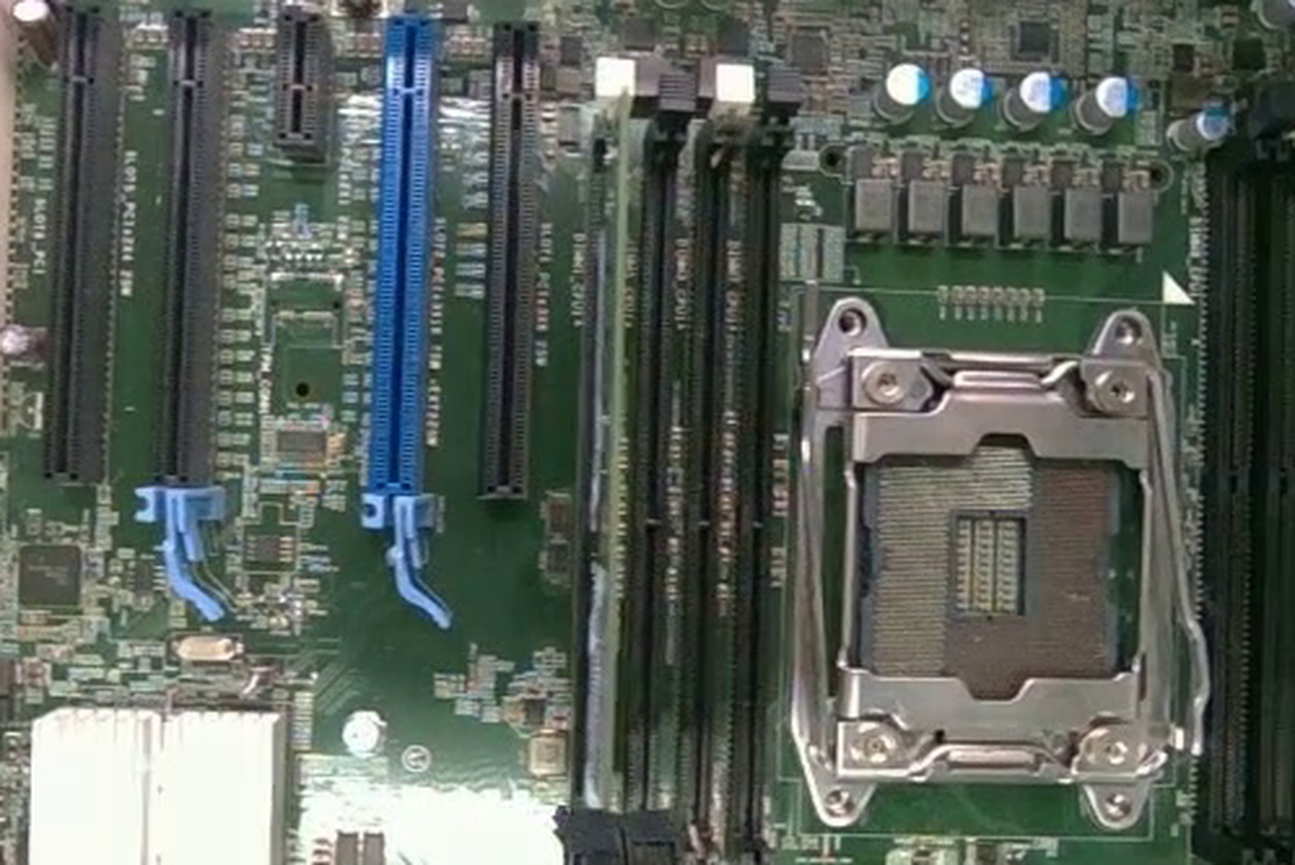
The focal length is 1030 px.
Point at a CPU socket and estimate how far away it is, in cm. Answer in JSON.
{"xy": [995, 627], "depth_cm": 19.9}
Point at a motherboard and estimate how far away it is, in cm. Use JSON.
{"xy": [481, 336], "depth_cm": 19.9}
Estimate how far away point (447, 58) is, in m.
0.201
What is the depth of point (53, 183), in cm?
19.4
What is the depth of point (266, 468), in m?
0.198
